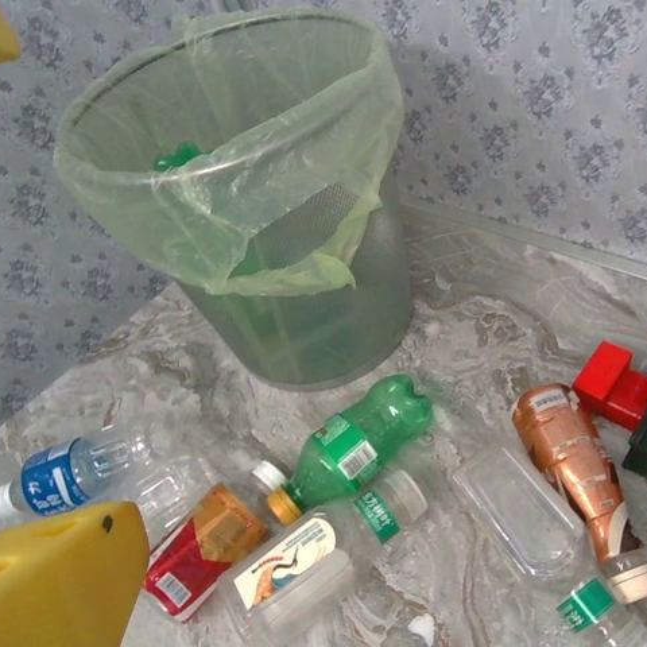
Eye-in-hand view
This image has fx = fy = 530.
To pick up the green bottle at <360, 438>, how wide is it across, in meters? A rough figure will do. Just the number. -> 0.06
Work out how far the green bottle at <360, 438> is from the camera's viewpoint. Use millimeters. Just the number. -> 440
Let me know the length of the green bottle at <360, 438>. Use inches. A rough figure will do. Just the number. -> 6
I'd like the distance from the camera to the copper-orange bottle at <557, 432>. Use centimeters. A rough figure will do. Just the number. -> 41
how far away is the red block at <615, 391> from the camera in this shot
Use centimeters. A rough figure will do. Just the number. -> 46
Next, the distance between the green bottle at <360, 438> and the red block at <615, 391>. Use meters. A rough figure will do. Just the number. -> 0.23
